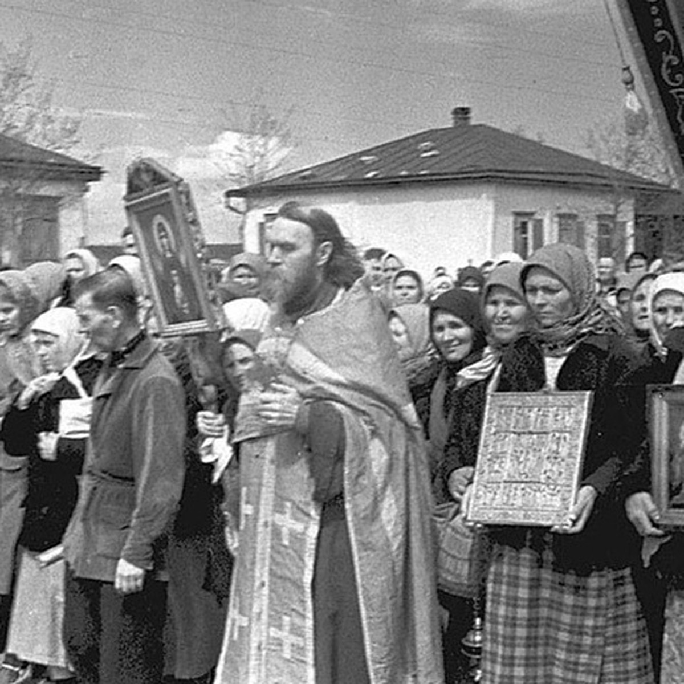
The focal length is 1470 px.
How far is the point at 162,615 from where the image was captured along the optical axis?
5.55m

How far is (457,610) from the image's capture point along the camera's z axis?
5867 millimetres

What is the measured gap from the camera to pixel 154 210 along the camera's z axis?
5027mm

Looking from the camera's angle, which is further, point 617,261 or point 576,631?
point 617,261

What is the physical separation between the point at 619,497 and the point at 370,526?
811 mm

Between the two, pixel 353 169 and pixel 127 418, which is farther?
pixel 353 169

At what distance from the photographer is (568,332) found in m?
4.84

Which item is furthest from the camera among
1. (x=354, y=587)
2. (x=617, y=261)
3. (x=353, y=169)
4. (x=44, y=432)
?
(x=353, y=169)

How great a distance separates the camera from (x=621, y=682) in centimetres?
486

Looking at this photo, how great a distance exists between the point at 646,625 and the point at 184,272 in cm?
198

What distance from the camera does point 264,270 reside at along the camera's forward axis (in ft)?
21.1

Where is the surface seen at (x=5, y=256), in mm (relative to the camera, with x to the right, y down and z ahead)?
(-5999, -1529, 26141)

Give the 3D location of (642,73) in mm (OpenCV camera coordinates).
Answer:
(1128, -1010, 5512)

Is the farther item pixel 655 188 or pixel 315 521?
pixel 655 188

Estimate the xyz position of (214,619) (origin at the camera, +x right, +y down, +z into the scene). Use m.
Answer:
(-0.51, 1.12, 5.91)

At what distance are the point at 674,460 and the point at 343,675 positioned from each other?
123cm

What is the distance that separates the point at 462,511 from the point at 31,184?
26153 mm

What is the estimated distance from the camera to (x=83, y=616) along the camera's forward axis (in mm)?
5434

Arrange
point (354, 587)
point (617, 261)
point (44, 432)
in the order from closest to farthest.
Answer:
point (354, 587)
point (44, 432)
point (617, 261)

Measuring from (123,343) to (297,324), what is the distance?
0.89m

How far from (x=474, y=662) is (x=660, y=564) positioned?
45.1 inches

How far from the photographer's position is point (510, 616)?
4.93 meters

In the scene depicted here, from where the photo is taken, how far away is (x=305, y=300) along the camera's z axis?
4.71 metres
